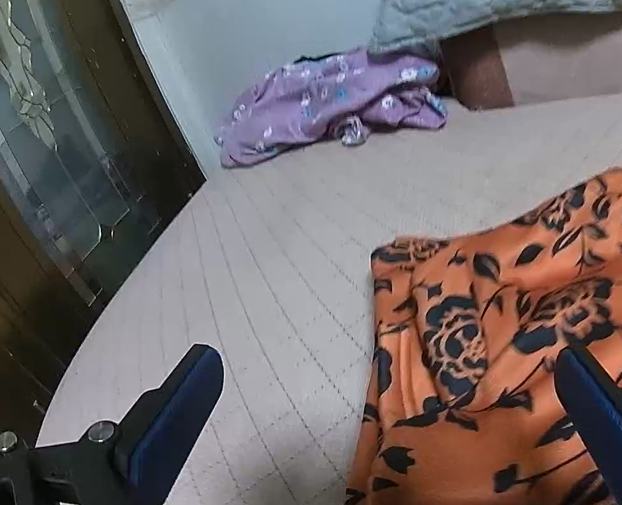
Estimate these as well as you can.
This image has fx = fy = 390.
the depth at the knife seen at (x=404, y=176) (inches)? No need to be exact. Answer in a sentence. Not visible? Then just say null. null
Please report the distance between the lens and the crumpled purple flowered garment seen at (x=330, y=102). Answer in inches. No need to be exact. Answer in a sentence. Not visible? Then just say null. The distance from the camera to the crumpled purple flowered garment seen at (x=330, y=102) is 25 inches.
